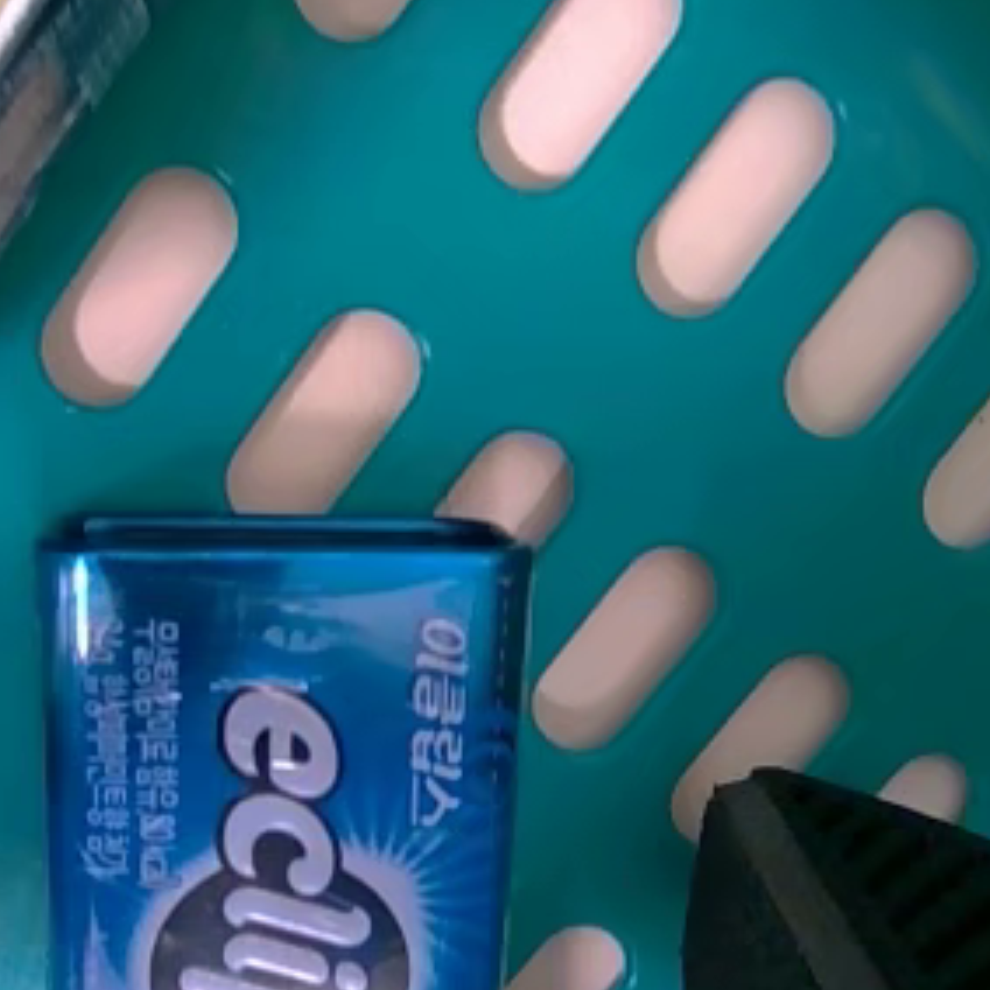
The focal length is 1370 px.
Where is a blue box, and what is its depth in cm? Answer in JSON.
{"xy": [281, 701], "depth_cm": 10.6}
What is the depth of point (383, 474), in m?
0.124
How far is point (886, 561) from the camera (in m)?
0.130
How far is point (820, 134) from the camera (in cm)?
11.9
